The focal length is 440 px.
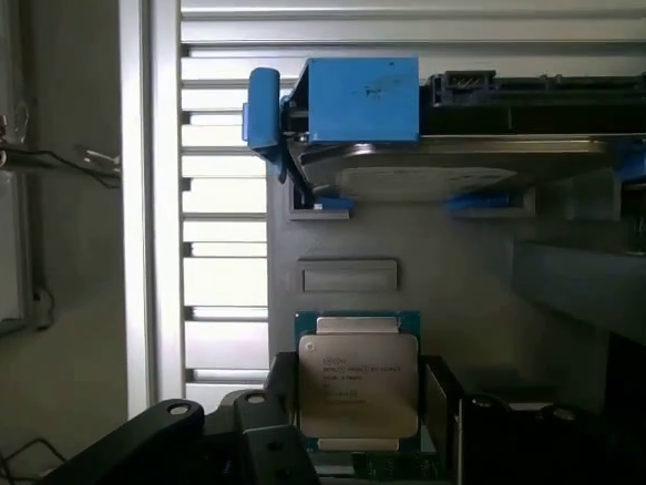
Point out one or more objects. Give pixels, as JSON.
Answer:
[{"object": "hard drive", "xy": [432, 178]}]

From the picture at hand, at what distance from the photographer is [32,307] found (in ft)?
3.417

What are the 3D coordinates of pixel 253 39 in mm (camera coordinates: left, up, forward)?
(42, 122, 261)

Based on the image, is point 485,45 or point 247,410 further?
point 485,45

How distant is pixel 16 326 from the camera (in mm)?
992

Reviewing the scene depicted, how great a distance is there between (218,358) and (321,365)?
0.149 m

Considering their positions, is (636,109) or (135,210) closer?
(636,109)

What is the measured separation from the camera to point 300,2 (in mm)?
259

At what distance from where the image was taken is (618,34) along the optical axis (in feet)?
0.837

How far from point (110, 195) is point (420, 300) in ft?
3.420

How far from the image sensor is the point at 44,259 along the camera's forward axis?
111.7cm

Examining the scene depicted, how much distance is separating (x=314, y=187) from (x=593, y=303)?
0.118 meters

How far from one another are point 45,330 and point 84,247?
0.248 m

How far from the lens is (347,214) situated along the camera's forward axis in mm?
249

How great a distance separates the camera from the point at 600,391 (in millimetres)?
248

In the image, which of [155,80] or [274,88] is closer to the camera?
[274,88]

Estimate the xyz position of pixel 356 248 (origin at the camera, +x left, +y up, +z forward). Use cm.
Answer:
(-2.0, -0.4, 25.8)

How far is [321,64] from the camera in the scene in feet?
0.335
